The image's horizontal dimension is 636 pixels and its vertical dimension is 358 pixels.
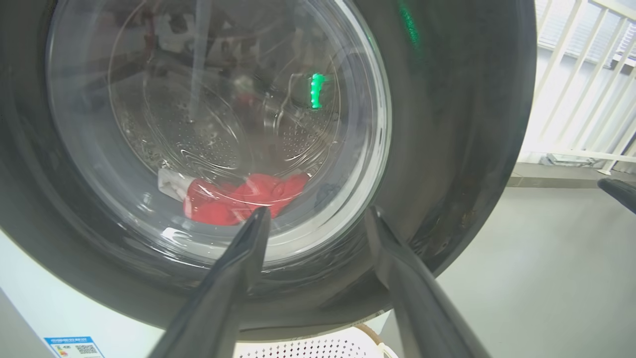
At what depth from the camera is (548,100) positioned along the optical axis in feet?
4.341

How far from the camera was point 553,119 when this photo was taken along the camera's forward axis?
1.392 meters

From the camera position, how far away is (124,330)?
1.080ft

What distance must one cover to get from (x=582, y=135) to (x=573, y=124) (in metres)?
0.157

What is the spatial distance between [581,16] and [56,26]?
1905mm

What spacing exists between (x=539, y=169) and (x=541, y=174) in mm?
68

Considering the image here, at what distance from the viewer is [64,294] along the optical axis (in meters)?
0.281

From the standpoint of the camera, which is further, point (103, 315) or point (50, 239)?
point (103, 315)

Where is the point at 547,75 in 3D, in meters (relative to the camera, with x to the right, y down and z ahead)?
(1.216, -0.525, 1.229)

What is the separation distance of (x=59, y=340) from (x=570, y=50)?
2.107 m

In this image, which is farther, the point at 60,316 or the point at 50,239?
the point at 60,316

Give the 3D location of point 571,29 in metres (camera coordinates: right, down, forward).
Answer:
(1.257, -0.726, 1.116)

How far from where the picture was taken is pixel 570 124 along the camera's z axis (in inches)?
56.36

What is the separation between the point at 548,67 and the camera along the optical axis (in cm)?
121.5

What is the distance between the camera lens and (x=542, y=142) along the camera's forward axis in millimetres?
1466

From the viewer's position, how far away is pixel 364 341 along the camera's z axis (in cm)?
38.4
